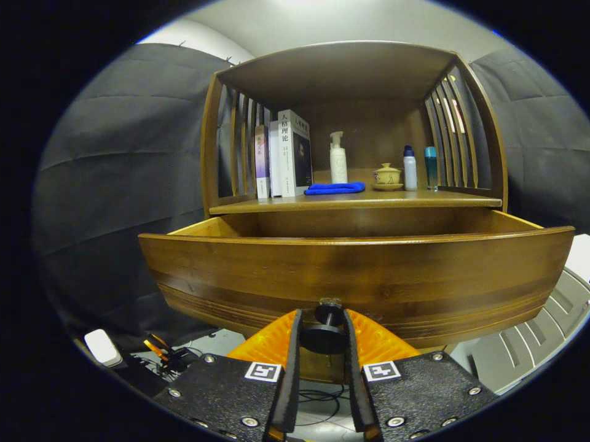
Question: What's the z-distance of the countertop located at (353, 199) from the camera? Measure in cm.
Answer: 30.2 cm.

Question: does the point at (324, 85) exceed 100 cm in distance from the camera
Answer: No.

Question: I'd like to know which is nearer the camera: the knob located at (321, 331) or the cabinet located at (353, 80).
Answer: The knob.

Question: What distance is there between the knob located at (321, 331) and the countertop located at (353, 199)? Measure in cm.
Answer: 24.1 cm.

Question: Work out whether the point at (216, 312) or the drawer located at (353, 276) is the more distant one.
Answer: The point at (216, 312).

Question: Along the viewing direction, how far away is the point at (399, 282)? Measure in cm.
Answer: 12.4 cm.

